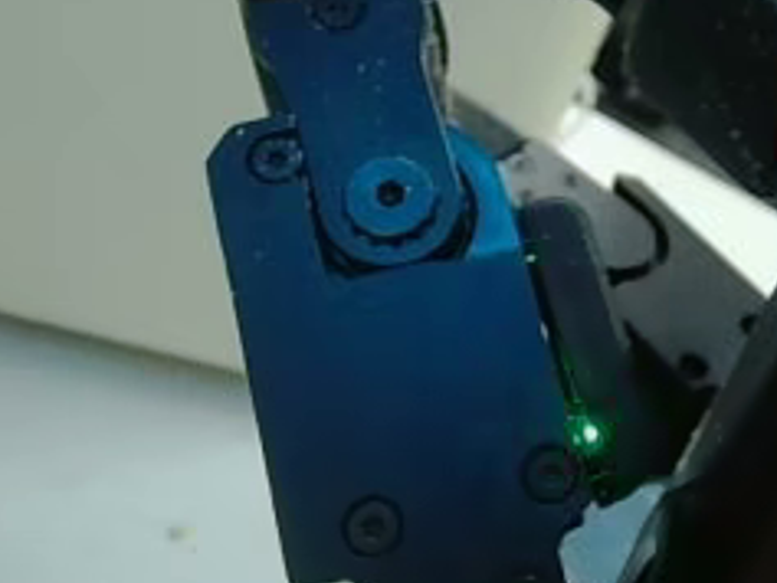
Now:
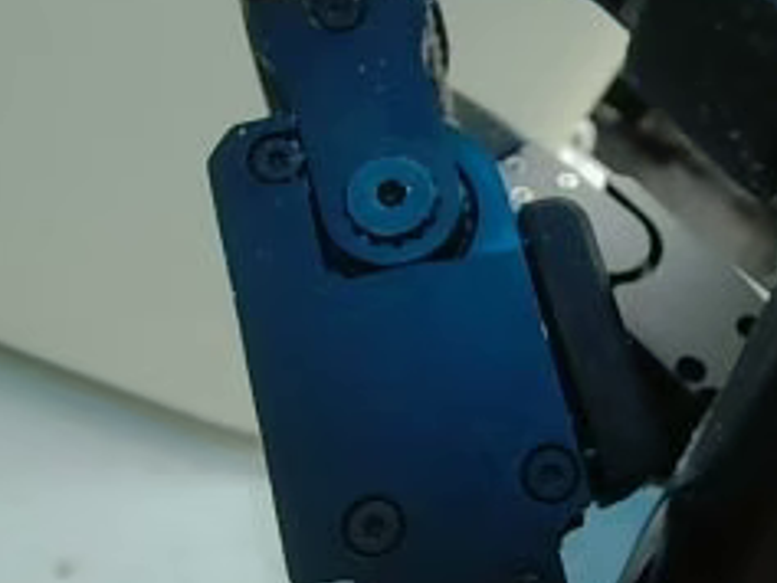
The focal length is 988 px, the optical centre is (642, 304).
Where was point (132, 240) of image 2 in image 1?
[182, 204]
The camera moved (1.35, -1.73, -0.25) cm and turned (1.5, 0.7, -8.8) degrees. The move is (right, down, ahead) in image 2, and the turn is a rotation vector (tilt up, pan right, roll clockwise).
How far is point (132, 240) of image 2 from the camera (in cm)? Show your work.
In image 1: (182, 204)
Lens distortion: small
Corrected for the turn = (182, 204) rotated by (-1.5, -0.7, 8.8) degrees = (188, 159)
Parallax in y = 159 - 240 = -81 px
Pixels from centre = 159 - 304 = -145 px
Depth = (focal length × move down - pixels from centre × move ahead) / parallax = (988 × (-1.73) - (-145) × (-0.25)) / (-81) = (-1709.24 - 36.25) / (-81) = -1745.49 / (-81) = 21.5 cm
